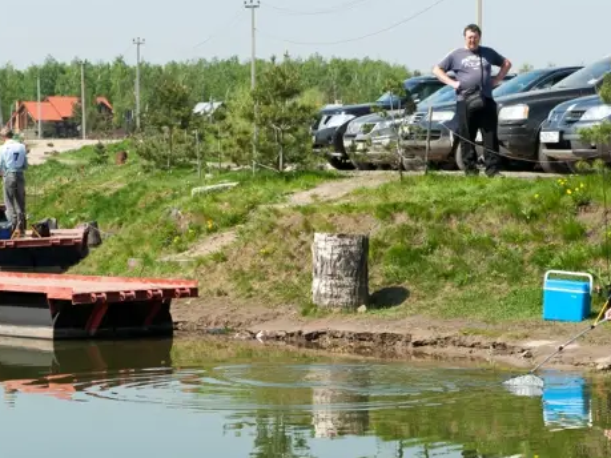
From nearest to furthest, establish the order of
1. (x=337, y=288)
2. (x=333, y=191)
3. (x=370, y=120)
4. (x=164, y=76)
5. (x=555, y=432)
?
(x=555, y=432) < (x=337, y=288) < (x=333, y=191) < (x=370, y=120) < (x=164, y=76)

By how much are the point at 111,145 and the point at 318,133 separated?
40.4 meters

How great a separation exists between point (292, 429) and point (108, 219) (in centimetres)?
2309

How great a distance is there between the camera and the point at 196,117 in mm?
42983

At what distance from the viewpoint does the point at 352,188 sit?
81.4 feet

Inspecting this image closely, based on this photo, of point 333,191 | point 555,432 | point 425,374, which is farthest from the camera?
point 333,191

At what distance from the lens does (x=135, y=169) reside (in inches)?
1977

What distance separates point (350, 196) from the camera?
948 inches

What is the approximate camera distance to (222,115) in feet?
142

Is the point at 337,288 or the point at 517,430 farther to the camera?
the point at 337,288

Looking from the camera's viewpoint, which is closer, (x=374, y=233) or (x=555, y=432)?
(x=555, y=432)

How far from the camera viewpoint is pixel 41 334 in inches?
803

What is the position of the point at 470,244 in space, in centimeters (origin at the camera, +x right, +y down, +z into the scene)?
(222, 21, 2070)

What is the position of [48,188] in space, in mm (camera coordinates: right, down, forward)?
(-9363, -1477, 56630)

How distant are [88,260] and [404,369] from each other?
35.4 ft

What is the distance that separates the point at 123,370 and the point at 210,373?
4.07ft

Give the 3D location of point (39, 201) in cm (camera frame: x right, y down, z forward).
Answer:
(-846, -87, 4940)

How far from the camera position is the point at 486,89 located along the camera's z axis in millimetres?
22234

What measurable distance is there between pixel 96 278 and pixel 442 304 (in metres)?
5.11

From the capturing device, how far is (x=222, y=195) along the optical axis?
2616cm

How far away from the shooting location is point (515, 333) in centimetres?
1820

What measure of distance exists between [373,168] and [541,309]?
1017cm

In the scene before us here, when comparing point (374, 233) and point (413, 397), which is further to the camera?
point (374, 233)
